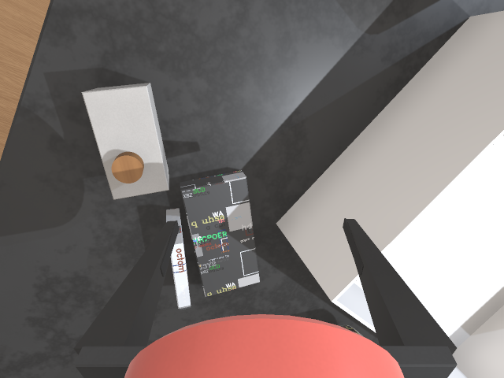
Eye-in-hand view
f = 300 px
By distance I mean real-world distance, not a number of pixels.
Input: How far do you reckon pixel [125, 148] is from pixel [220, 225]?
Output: 0.09 m.
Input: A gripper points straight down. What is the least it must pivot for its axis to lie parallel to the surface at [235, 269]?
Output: 90 degrees.
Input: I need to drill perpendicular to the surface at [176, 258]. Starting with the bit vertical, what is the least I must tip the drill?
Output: 0 degrees.
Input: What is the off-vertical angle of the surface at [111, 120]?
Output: 90 degrees.
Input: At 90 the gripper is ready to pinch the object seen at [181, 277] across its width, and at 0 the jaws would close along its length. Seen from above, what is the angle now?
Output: 90 degrees.
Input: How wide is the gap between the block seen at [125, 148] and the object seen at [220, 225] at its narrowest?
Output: 0.01 m.
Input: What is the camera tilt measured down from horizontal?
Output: 64 degrees.
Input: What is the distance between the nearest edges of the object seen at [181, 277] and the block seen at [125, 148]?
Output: 0.03 m.
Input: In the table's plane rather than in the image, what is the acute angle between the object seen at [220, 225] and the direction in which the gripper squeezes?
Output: 85 degrees.
